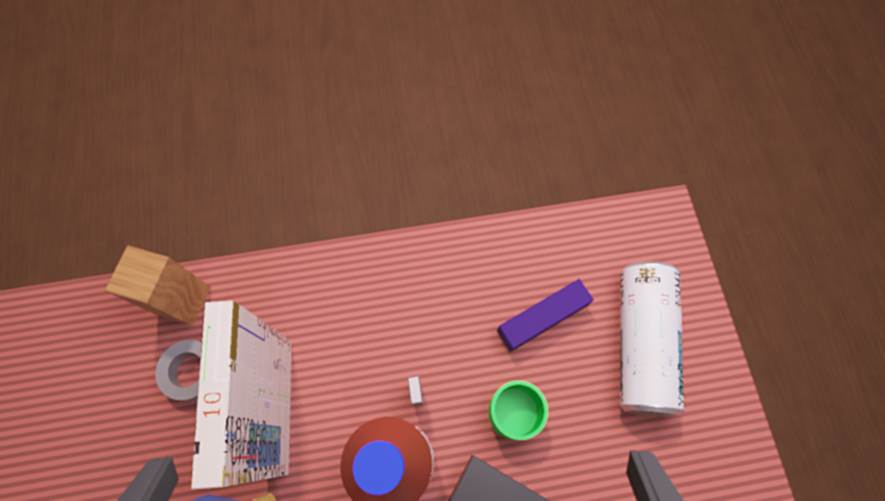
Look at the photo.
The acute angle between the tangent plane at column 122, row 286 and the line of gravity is 90°.
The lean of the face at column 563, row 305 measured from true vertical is 90°.
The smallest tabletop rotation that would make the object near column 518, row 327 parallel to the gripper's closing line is 30°.
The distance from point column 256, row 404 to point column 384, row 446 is 5.2 in.
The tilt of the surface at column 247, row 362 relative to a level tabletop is 90°.
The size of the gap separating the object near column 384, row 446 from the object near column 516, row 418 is 2.2 in.
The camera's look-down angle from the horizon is 71°.
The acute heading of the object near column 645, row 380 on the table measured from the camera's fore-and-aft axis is 6°.
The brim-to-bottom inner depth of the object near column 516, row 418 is 1.5 in.
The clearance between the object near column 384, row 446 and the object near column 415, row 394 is 0.6 in.
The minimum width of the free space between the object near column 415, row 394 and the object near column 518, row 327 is 3.4 in.
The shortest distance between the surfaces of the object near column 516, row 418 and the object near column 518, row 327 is 1.2 in.
